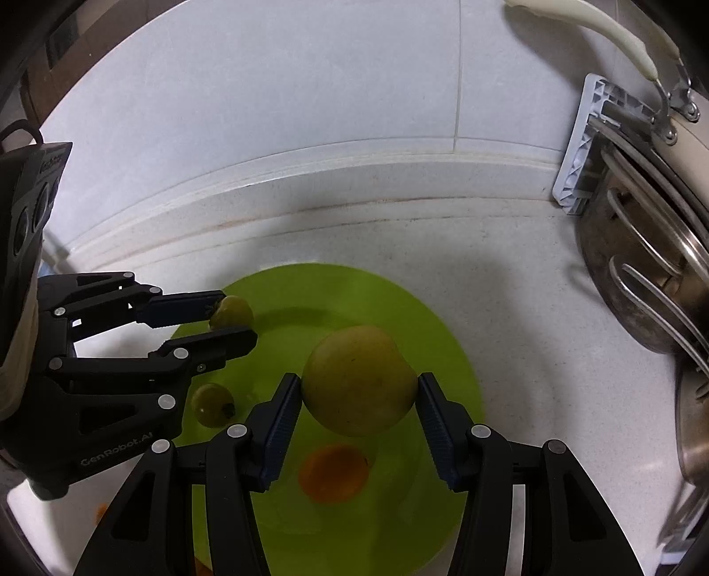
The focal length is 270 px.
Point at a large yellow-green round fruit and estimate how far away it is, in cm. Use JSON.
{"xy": [360, 387], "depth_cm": 9.7}
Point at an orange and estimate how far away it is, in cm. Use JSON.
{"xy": [333, 472], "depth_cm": 10.8}
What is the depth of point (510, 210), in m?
0.236
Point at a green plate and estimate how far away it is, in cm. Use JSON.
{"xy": [404, 515], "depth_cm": 10.7}
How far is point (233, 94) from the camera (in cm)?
15.9
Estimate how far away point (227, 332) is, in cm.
12.5
